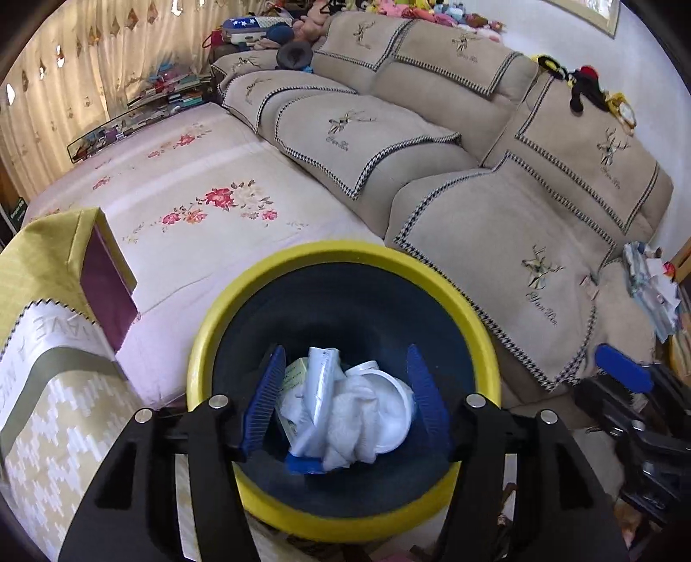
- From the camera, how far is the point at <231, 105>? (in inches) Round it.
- 49 in
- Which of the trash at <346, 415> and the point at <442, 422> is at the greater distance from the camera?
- the trash at <346, 415>
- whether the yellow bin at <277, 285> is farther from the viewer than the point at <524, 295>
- nope
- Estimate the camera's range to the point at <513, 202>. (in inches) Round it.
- 27 in
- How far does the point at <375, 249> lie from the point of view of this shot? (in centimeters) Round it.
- 23 cm
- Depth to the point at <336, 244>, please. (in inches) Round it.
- 9 in
